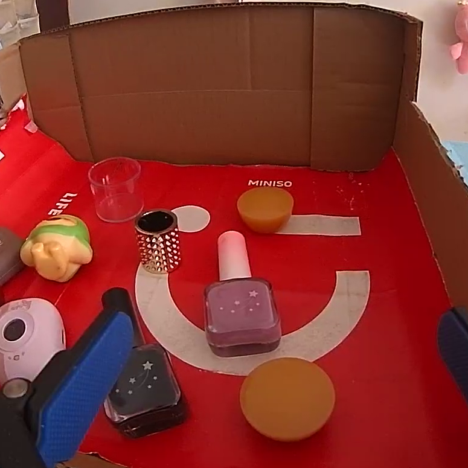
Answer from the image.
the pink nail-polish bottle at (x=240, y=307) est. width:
3.2 centimeters
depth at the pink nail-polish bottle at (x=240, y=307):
16.5 centimeters
